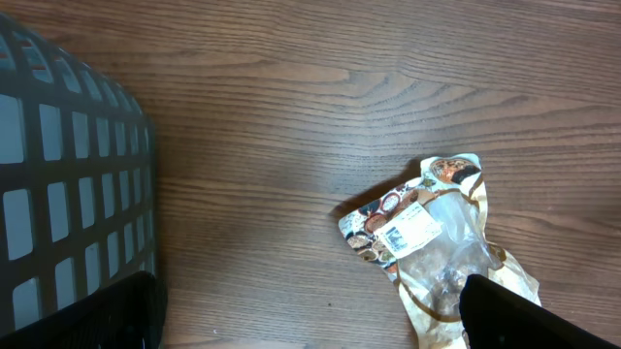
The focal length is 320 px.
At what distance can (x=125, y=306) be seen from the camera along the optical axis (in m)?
0.080

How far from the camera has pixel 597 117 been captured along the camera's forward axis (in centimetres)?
32.7

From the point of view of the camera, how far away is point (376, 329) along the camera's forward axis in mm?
334

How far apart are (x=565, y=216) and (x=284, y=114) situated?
1.039 feet

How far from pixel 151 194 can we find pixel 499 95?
351 millimetres

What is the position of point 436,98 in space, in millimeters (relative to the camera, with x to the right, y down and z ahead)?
(125, -77, 315)

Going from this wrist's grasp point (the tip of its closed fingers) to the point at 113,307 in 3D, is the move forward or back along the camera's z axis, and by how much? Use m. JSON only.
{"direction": "back", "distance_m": 0.020}

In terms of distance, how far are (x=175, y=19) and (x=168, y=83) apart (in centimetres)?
5.9

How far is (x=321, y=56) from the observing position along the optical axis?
0.304 m

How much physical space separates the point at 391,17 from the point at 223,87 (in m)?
0.176

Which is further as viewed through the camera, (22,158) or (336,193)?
(336,193)

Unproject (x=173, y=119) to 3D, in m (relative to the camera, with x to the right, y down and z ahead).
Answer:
(-0.133, -0.054, 0.302)

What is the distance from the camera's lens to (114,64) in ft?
0.963

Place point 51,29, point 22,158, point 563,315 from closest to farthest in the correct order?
1. point 22,158
2. point 51,29
3. point 563,315

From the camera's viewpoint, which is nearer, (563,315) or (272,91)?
(272,91)

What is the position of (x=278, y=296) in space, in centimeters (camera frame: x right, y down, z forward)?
(-3.4, 12.4, 32.5)

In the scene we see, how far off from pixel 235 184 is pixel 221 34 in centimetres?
14.4

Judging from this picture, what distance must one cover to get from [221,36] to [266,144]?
0.362 feet

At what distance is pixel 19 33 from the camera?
0.137 meters

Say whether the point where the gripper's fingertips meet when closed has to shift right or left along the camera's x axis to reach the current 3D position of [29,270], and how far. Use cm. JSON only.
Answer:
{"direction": "left", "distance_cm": 11.2}

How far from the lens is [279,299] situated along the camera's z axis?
325mm

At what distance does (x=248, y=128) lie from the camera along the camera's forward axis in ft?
1.006

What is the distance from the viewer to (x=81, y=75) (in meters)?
0.176

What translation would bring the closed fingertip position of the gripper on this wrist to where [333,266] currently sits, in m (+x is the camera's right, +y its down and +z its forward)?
(0.023, 0.059, 0.229)

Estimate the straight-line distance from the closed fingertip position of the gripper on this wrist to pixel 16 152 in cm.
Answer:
12.2

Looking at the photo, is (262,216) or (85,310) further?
(262,216)

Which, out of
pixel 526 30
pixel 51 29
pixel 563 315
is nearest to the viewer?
pixel 51 29
